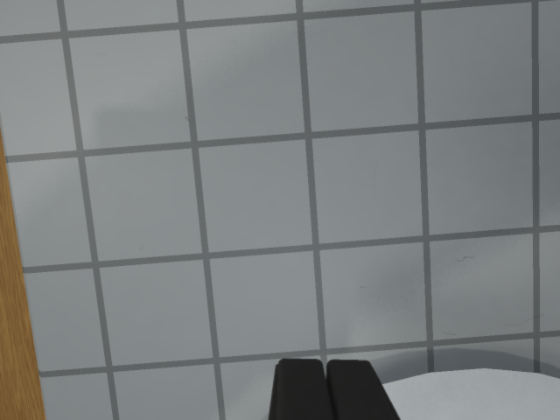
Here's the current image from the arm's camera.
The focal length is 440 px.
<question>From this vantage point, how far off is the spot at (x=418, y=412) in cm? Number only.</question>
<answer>14.9</answer>
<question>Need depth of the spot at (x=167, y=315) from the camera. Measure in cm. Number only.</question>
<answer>15.8</answer>
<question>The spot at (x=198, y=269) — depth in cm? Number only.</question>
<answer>15.6</answer>
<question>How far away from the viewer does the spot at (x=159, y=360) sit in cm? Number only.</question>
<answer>16.1</answer>
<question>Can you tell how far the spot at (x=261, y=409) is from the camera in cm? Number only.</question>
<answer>16.3</answer>
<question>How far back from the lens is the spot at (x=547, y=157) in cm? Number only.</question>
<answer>15.3</answer>
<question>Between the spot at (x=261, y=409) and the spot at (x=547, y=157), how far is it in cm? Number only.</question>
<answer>13.6</answer>
